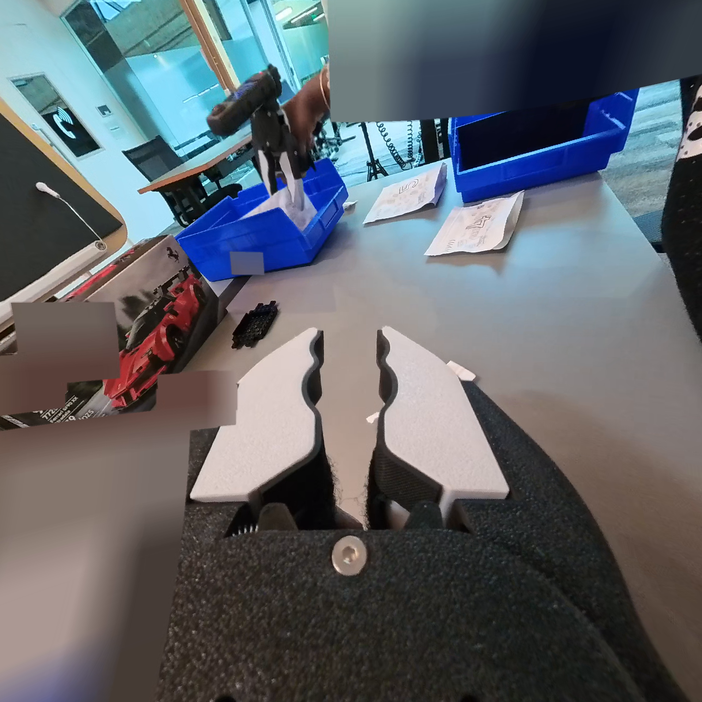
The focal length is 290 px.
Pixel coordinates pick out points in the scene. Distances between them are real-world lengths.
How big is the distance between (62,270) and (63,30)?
6.111 metres

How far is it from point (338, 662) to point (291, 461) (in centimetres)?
3.6

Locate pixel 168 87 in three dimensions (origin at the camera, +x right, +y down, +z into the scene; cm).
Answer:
(-272.8, -392.7, 439.1)

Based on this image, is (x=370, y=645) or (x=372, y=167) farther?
(x=372, y=167)

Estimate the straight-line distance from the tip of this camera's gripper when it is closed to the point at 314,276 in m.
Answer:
0.363

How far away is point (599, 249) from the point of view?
308mm

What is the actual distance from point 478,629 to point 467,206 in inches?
21.17

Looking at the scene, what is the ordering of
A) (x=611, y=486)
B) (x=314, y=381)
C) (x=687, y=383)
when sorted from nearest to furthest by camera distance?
(x=314, y=381) → (x=611, y=486) → (x=687, y=383)

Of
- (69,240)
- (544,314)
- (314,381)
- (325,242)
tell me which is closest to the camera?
(314,381)

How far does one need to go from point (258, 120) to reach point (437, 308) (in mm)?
408

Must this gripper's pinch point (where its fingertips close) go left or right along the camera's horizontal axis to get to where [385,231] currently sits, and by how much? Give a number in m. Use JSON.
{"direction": "right", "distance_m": 0.059}

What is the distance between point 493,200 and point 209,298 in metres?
0.452

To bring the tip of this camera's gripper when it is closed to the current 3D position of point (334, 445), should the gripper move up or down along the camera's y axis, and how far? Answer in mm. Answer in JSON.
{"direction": "down", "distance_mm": 90}

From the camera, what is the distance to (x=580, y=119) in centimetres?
47.0

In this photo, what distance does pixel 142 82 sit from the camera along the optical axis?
409.7 centimetres

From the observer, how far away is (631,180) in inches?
60.37

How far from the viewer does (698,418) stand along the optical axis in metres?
0.182

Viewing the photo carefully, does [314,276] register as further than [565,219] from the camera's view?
Yes

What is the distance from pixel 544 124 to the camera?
1.585 feet

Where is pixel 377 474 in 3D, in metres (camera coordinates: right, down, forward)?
(0.007, 0.033, 0.079)

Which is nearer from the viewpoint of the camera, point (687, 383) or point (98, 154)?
point (687, 383)

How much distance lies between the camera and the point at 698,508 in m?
0.155

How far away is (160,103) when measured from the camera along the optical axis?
433.4cm

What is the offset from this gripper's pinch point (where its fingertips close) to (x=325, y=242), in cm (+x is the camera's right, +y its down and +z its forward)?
(-4.9, -20.0, 42.1)

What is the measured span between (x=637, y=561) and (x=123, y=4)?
6.659m

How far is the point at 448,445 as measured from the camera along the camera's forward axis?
73 mm

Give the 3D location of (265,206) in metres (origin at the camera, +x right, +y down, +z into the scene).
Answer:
(-0.158, -0.268, 0.546)
